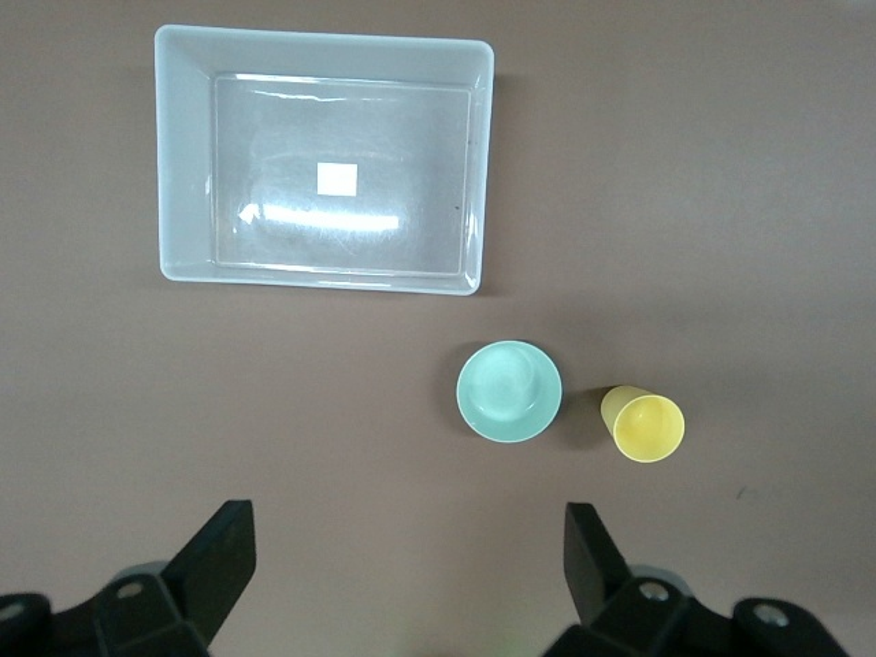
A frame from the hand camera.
Q: To drag the cup away from the centre of the photo, which way should it be pulled, right or left?
A: right
Q: If an object sitting exactly at the photo's centre swapped places with the cup, which way would that object move, left or right?
A: right
